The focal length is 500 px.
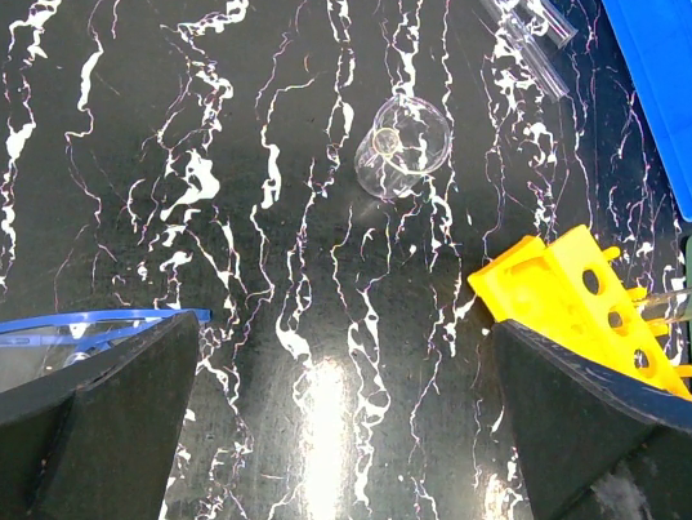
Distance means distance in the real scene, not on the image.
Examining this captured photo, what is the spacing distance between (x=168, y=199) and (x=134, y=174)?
3.0 cm

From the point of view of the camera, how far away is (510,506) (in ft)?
1.28

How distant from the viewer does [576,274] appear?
329 millimetres

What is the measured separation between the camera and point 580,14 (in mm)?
500

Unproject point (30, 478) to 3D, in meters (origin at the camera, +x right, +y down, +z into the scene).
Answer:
(-0.044, 0.030, 0.070)

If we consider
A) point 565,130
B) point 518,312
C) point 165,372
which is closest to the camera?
point 165,372

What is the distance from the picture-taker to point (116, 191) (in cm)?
36.2

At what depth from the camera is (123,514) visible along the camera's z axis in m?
0.10

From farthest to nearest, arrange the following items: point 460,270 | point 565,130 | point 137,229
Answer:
point 565,130 > point 460,270 > point 137,229

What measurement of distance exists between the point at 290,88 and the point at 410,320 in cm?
21.1

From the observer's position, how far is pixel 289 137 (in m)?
0.40

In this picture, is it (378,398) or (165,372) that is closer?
(165,372)

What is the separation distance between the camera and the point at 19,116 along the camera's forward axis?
1.167ft

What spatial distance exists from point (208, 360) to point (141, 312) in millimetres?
62

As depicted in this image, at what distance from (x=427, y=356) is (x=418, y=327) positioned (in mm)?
24

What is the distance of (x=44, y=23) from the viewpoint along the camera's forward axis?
0.37 meters

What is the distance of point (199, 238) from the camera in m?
0.37

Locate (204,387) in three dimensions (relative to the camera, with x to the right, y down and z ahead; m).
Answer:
(-0.099, 0.089, 0.353)

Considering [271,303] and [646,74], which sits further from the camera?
[646,74]

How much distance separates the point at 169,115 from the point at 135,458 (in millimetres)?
328

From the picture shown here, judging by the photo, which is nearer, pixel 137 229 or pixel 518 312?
pixel 137 229

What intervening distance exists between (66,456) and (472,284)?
0.36m

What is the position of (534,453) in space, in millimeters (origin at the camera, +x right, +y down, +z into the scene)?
(44, 46, 117)
